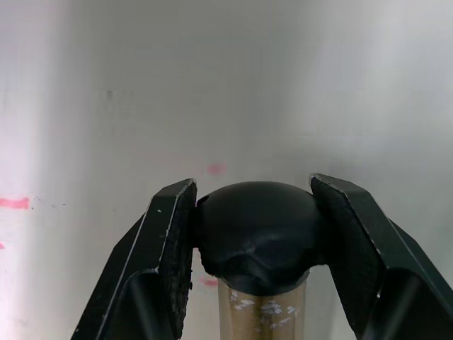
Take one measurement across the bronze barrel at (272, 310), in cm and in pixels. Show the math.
Actual span ≈ 2.6 cm
Edges: (219, 310), (304, 310)
Span in pixels = 304 - 219 = 85 px
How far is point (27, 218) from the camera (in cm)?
13.7
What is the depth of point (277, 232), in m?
0.070
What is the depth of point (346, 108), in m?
0.124
